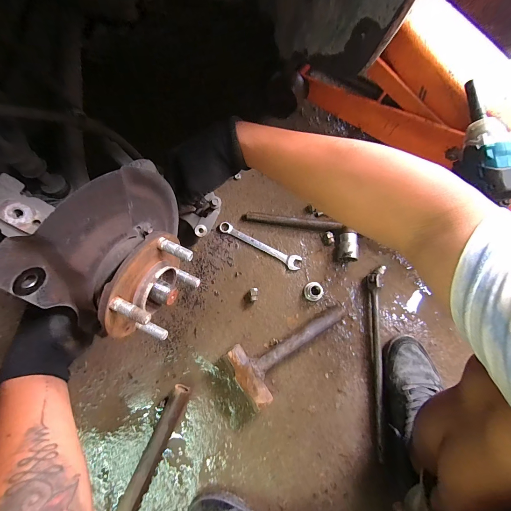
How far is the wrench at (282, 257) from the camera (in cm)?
60.9
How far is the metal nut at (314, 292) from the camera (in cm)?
58.1
